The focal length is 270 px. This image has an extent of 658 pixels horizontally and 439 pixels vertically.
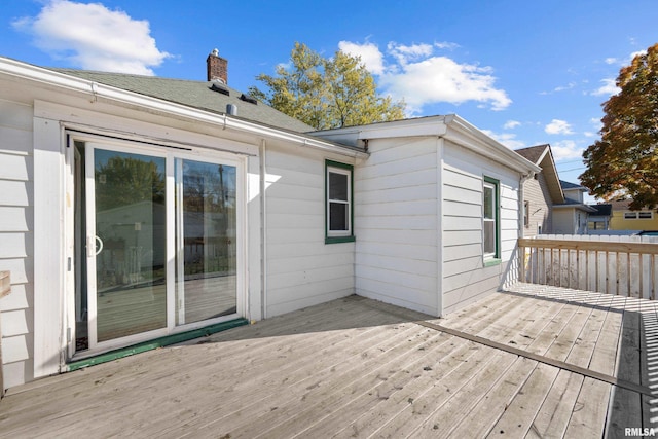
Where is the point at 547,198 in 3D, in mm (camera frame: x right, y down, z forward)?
(11744, -1105, 14391)

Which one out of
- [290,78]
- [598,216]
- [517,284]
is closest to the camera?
[517,284]

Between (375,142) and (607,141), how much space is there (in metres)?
15.0

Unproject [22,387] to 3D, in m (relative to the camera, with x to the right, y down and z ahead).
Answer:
(-2.42, 1.32, 2.11)

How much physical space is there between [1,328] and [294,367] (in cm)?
229

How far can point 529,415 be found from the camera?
5.84ft

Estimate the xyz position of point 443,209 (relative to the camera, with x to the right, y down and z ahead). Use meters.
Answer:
(1.59, -0.14, 3.72)

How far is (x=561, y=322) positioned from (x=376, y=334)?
254 centimetres

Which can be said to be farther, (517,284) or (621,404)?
(517,284)

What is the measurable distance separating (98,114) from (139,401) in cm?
248

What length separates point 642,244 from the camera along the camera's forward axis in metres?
4.38

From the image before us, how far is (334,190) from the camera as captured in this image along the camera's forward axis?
181 inches

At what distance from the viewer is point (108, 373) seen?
2301 mm

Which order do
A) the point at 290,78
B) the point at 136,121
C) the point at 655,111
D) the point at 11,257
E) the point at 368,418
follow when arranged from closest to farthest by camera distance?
the point at 368,418, the point at 11,257, the point at 136,121, the point at 655,111, the point at 290,78

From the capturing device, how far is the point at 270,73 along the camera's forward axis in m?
15.4

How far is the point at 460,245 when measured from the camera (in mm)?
4121

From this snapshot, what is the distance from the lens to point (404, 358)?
2.58 metres

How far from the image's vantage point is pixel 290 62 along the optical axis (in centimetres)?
1570

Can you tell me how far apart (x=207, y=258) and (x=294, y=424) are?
213cm

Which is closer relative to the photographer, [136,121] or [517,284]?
[136,121]

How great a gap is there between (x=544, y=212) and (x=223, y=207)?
53.0 ft

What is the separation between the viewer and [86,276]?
8.22 ft

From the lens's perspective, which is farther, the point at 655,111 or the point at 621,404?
the point at 655,111
